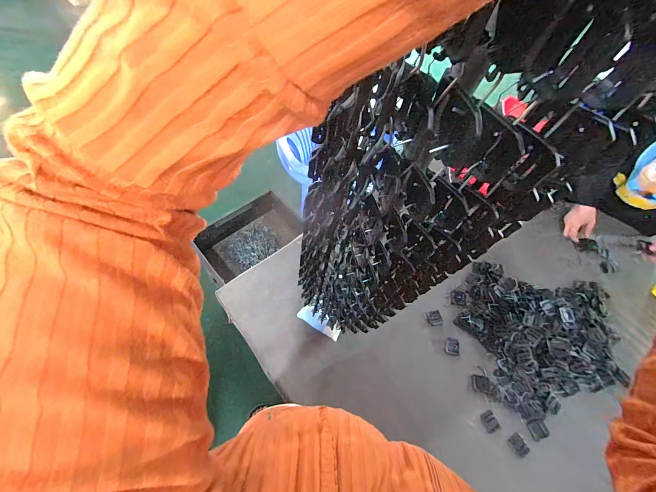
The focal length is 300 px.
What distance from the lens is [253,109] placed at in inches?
3.76

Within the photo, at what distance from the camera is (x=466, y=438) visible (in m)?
0.702

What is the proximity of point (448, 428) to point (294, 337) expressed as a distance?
0.426 metres

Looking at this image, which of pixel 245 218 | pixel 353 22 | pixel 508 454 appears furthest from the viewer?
pixel 245 218

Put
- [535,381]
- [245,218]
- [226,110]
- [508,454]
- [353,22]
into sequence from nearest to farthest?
1. [353,22]
2. [226,110]
3. [508,454]
4. [535,381]
5. [245,218]

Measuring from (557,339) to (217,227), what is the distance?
1074 mm

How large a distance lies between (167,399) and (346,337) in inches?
27.89

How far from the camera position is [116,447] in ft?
0.298

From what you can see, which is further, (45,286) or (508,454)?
(508,454)

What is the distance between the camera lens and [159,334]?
11.0 cm

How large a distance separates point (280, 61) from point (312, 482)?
0.198m

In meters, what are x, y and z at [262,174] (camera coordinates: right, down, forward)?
(-0.237, -0.257, 1.079)

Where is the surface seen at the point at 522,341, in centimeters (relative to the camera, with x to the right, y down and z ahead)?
(52.4, 25.7, 80.6)

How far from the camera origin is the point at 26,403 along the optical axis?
0.085 m

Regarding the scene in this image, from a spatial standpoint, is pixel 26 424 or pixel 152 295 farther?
pixel 152 295

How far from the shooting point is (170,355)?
0.112 meters

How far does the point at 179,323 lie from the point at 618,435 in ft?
1.107

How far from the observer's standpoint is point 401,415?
691 millimetres

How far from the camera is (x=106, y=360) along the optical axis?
0.312 feet

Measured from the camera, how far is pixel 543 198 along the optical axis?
0.726ft

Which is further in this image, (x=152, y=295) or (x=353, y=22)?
(x=152, y=295)

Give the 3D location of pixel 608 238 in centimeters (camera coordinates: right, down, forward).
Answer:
(96.7, -2.7, 103.0)

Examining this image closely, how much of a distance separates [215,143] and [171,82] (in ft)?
0.068
